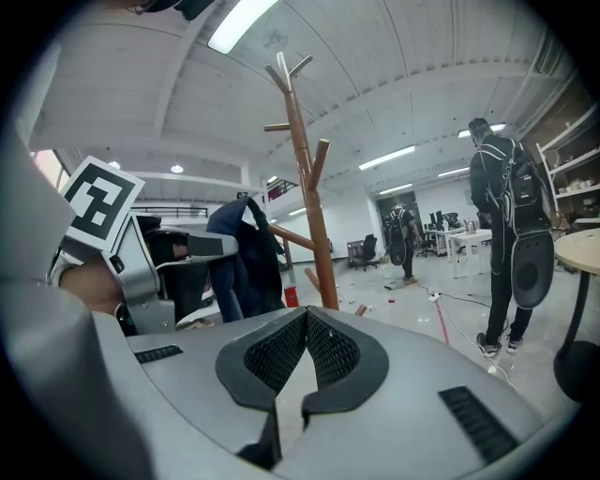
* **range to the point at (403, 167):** 3.50 meters
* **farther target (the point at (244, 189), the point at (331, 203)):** the point at (331, 203)
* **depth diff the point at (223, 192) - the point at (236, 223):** 1.32 meters
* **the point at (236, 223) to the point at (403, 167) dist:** 5.00 meters
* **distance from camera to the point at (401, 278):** 2.50 meters
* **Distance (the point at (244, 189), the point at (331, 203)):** 3.82 meters
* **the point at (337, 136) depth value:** 2.21 meters
